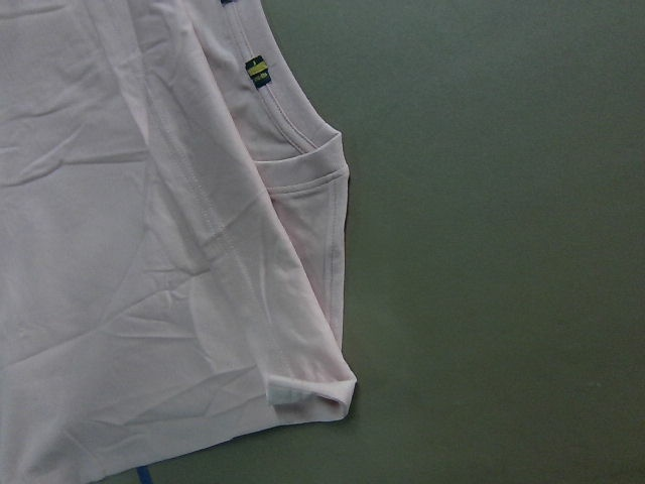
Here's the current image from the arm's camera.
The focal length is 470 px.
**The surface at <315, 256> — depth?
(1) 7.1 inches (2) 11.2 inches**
2

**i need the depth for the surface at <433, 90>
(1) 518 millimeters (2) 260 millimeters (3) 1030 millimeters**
2

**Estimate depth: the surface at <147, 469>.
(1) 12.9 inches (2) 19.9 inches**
1

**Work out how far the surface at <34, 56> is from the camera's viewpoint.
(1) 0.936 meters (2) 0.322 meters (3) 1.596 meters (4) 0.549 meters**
2

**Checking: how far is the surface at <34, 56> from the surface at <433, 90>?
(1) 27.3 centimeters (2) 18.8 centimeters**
1

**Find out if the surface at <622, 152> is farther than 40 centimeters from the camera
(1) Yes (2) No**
2

